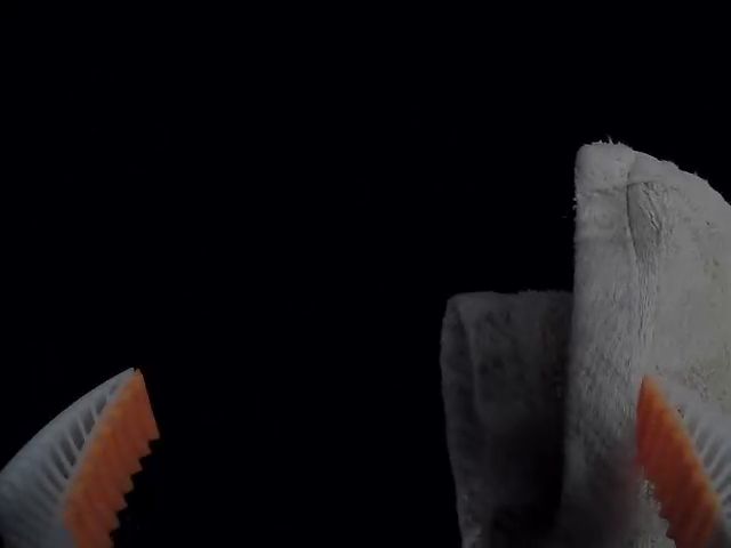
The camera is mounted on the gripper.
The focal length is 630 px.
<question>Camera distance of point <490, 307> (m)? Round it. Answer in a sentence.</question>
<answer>Relative to the camera, point <490, 307> sits at a depth of 0.16 metres.</answer>
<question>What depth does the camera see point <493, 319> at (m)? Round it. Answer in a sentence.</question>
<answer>The camera sees point <493, 319> at a depth of 0.15 metres.</answer>
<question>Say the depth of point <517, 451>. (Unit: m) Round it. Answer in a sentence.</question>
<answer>The distance between the lens and point <517, 451> is 0.14 metres.</answer>
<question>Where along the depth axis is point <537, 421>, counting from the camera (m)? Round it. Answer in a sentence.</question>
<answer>Point <537, 421> appears at a camera distance of 0.14 metres.</answer>
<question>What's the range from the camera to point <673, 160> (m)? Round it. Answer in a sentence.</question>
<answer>The camera's distance to point <673, 160> comes out to 0.21 metres.</answer>
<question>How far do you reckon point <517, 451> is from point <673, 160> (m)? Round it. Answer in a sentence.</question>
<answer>The estimated distance from point <673, 160> to point <517, 451> is 0.13 metres.</answer>
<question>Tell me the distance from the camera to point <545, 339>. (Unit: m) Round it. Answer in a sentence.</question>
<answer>Point <545, 339> has a depth from the camera of 0.15 metres.</answer>
